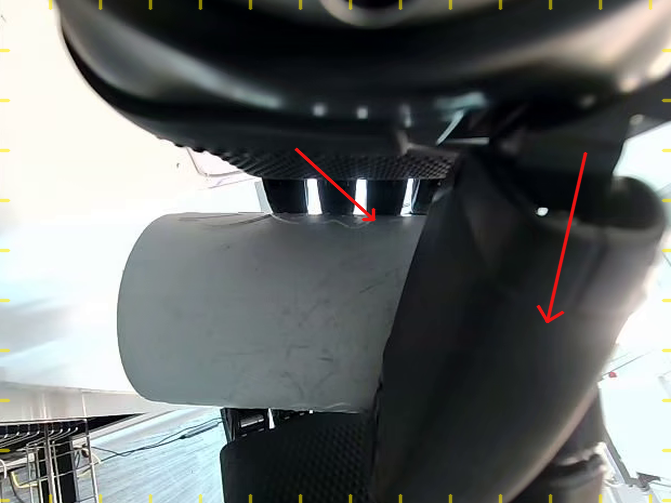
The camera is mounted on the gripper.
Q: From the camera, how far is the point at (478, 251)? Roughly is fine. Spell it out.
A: five centimetres
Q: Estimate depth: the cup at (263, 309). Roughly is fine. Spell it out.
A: eight centimetres
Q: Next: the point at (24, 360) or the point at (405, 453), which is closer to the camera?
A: the point at (405, 453)
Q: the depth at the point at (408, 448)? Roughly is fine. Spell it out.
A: six centimetres
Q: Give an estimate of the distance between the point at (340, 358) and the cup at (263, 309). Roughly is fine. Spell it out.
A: two centimetres
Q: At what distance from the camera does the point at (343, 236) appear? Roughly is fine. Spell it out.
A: nine centimetres
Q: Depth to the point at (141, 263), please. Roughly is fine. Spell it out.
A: nine centimetres
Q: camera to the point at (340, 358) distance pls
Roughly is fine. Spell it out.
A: eight centimetres
